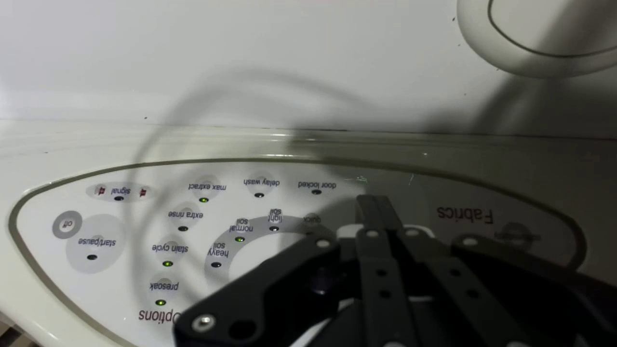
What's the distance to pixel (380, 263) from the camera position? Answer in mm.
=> It's about 102 mm away.
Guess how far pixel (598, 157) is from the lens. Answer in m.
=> I'd estimate 0.236 m.
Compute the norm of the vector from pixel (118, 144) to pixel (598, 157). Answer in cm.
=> Best guess: 32.7 cm.
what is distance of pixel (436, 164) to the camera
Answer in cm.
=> It's about 23.6 cm away.
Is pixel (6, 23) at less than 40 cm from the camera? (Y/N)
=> Y.
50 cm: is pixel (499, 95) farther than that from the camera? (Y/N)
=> N.
